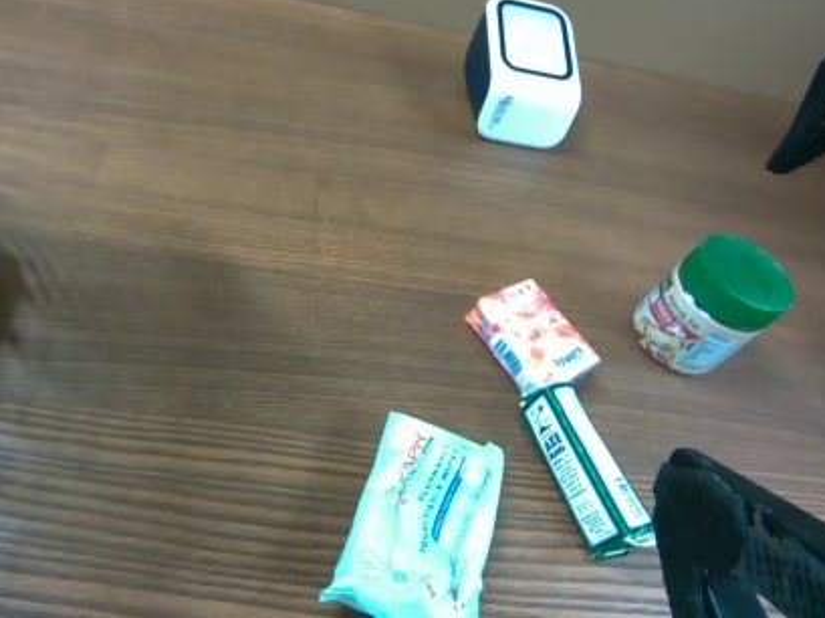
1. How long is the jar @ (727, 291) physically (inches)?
approx. 4.0 inches
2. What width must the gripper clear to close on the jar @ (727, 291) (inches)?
approx. 2.6 inches
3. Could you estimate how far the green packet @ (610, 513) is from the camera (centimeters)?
approx. 35.6 centimeters
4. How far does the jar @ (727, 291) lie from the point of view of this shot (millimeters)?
approx. 413 millimeters
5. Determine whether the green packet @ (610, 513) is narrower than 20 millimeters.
no
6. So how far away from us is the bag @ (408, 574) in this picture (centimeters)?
approx. 30.7 centimeters
